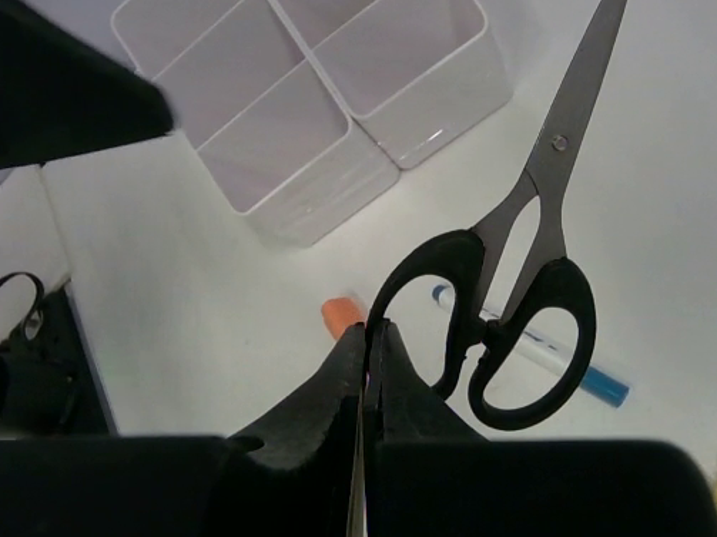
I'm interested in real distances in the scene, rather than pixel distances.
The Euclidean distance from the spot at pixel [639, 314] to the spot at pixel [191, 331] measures 0.312 m.
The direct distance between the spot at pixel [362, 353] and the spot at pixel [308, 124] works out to 0.259 m.
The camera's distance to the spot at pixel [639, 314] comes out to 0.285 m.
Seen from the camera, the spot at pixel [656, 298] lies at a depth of 0.283 m.
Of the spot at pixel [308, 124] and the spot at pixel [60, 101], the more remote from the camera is the spot at pixel [308, 124].
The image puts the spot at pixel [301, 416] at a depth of 0.087 m.
